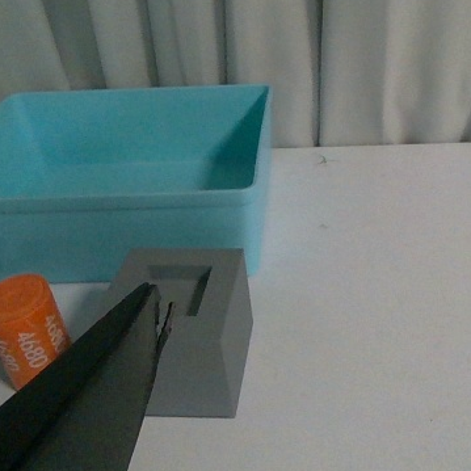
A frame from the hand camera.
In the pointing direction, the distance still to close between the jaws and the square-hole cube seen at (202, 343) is 5.9 in.
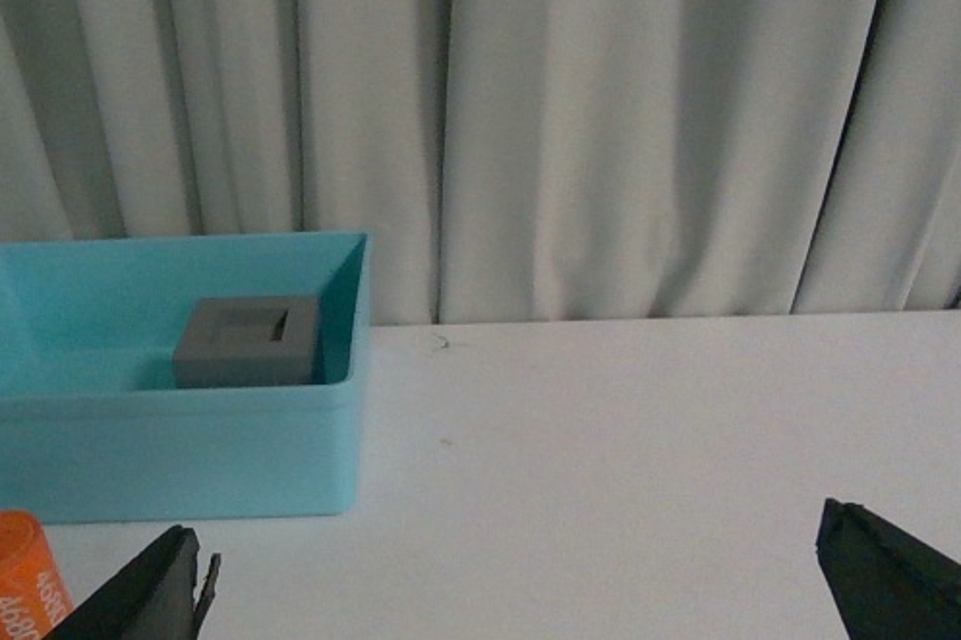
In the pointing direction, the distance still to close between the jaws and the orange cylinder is 6.8 in.
